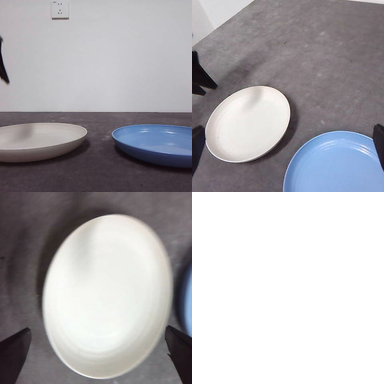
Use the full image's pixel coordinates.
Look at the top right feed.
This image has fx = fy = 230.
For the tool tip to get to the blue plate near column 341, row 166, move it 93 millimetres to the right, 227 millimetres down and 222 millimetres forward.
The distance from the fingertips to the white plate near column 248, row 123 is 421 millimetres.
